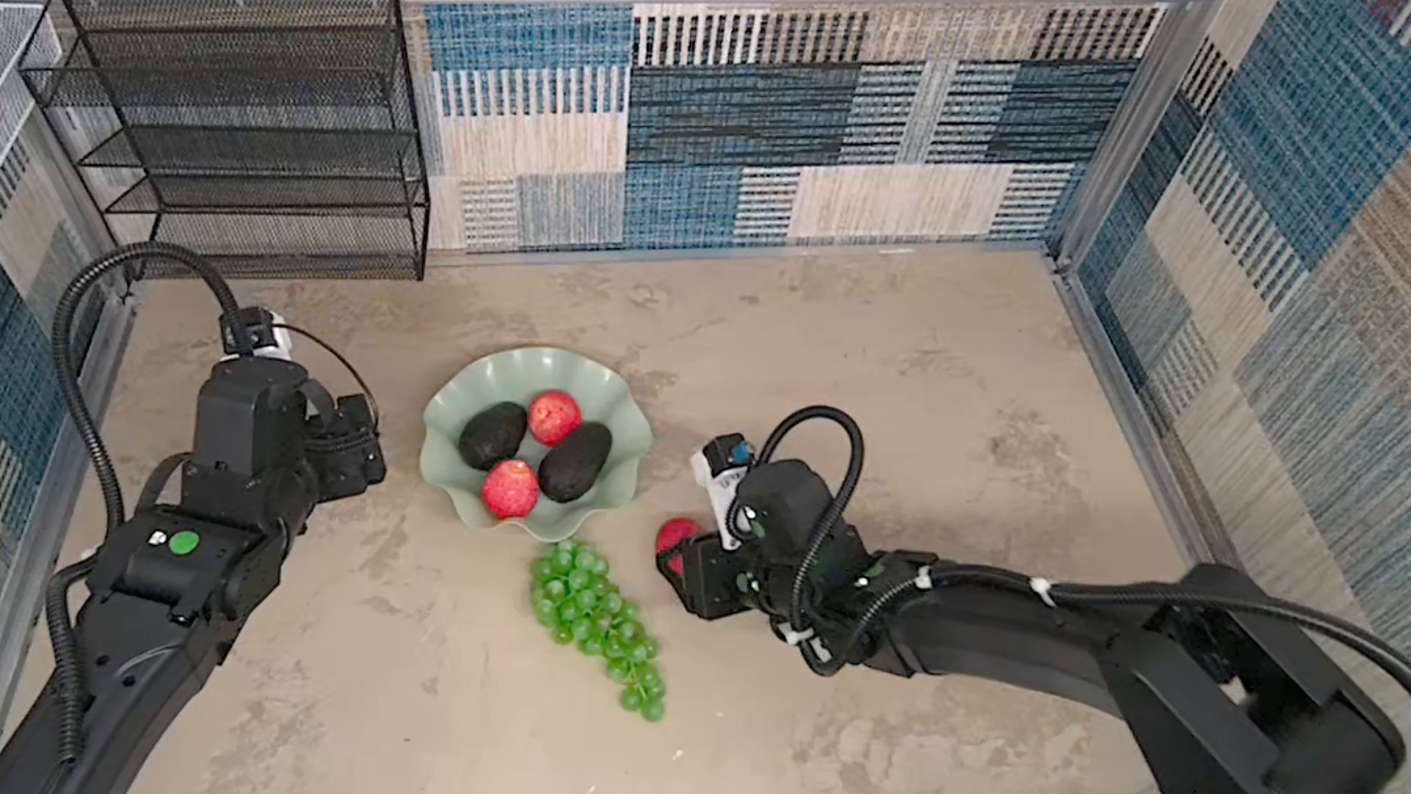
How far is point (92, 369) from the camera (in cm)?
119.4
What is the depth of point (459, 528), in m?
0.94
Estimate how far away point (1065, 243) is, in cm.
124.3
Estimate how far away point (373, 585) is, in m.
0.96
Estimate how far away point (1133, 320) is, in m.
1.15
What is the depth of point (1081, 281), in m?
1.26
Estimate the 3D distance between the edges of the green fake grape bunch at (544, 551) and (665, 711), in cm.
17.6
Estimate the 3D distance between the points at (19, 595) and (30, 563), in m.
0.03
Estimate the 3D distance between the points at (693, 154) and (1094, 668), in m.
0.79
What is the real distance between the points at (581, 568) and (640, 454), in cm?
13.0
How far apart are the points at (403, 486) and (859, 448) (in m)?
0.48
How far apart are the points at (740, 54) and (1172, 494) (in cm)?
66.2
